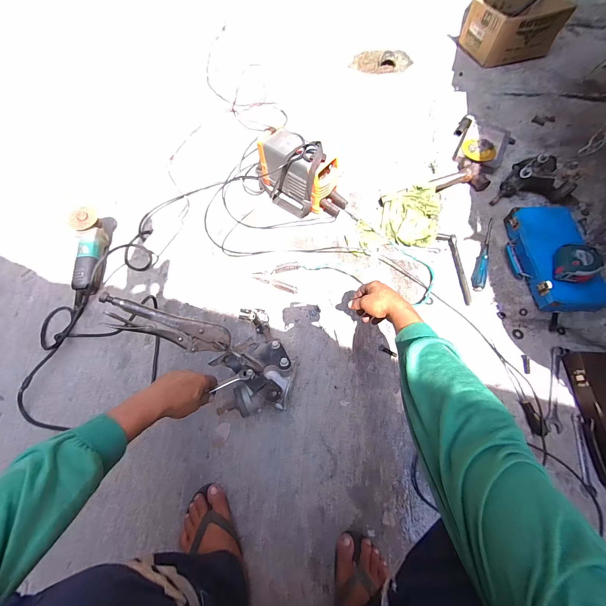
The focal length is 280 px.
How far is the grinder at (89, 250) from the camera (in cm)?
81.9
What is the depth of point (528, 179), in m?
0.78
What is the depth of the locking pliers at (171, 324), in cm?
47.3
